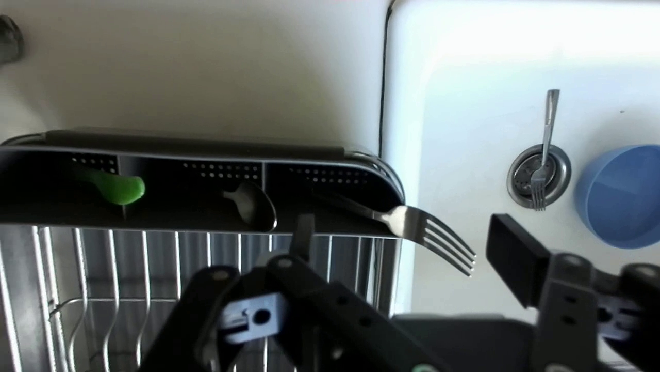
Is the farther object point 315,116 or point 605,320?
point 315,116

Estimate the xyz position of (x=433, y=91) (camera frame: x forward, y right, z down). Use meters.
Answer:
(0.586, 0.155, -0.150)

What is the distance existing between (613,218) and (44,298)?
815mm

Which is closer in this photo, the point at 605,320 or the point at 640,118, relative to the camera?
the point at 605,320

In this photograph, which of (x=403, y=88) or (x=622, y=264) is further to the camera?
(x=622, y=264)

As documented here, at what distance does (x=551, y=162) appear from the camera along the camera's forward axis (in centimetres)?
64.4

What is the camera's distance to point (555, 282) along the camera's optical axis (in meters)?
0.100

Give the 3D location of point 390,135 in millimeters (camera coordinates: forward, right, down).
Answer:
(404, 62, -57)

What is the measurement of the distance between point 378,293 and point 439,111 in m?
0.344

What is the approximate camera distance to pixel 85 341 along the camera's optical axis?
1.295 feet

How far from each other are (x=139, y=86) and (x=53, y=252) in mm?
181

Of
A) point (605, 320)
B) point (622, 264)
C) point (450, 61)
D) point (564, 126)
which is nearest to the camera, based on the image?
point (605, 320)

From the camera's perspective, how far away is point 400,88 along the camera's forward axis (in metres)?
0.390

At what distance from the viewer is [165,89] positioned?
383 mm

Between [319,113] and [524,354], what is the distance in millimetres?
343

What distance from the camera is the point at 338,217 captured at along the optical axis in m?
0.292

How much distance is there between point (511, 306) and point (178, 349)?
743 mm

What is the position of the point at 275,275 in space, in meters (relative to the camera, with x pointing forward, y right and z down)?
(0.113, -0.017, 0.026)

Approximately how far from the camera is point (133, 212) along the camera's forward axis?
0.890 ft

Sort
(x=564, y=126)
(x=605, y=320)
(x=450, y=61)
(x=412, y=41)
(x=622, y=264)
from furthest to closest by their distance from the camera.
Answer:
(x=622, y=264) > (x=564, y=126) > (x=450, y=61) > (x=412, y=41) > (x=605, y=320)

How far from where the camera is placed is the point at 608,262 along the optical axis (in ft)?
2.297

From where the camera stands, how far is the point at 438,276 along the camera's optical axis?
0.676 m

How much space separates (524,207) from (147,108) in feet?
1.984
